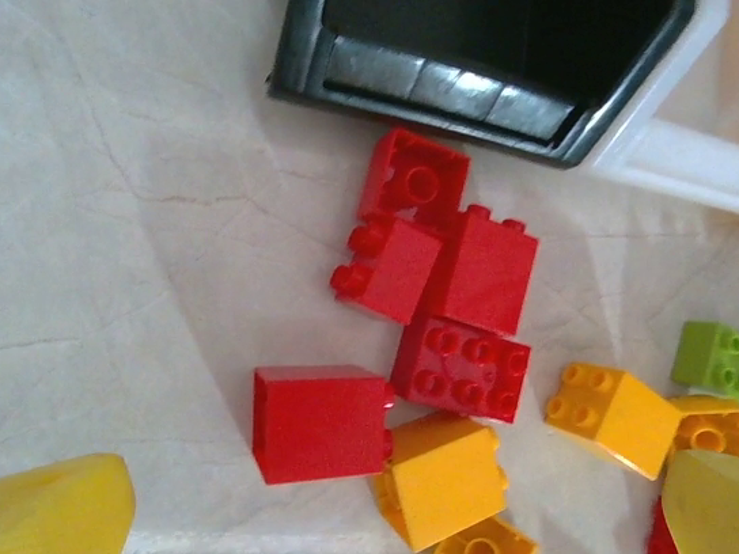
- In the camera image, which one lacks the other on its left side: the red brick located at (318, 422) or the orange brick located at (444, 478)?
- the red brick
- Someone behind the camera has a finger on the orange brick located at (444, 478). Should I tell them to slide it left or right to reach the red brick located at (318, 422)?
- left
